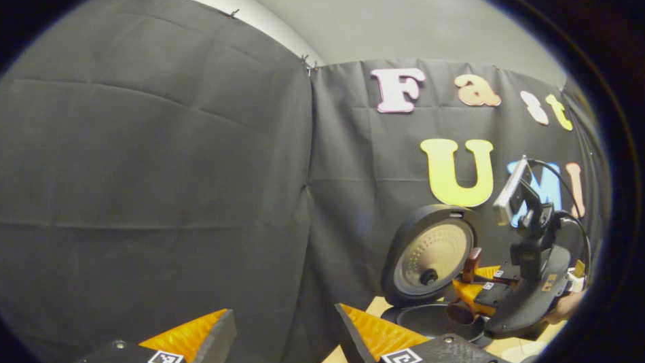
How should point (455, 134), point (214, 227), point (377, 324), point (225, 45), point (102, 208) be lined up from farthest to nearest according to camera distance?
point (455, 134), point (225, 45), point (214, 227), point (102, 208), point (377, 324)

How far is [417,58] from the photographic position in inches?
39.98

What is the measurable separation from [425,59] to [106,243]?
166.0 cm

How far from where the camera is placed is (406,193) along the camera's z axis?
0.889 meters

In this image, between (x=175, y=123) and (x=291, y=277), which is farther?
(x=291, y=277)

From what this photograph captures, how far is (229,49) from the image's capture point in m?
0.676

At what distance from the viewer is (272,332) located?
2.392 feet

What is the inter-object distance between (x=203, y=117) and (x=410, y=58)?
1195 mm

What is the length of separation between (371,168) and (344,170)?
0.419 feet

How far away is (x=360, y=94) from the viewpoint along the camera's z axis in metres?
1.075

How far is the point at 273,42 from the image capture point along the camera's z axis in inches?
37.18

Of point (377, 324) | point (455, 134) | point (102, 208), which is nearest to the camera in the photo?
point (377, 324)

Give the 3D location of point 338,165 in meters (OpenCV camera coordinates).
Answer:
(0.077, -0.086, 1.021)

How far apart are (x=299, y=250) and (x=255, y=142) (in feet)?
1.908

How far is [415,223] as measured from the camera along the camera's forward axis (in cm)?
39.1

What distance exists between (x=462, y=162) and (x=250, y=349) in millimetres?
1287

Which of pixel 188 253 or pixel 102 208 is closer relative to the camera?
pixel 102 208

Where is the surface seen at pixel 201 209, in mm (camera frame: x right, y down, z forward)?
(-349, 89, 556)

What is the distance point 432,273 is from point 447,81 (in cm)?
108.6

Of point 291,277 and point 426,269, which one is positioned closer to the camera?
point 426,269

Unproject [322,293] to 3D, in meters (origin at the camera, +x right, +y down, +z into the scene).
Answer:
(0.021, 0.611, 0.925)

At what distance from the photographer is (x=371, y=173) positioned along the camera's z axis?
96.3cm

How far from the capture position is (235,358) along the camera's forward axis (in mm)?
527
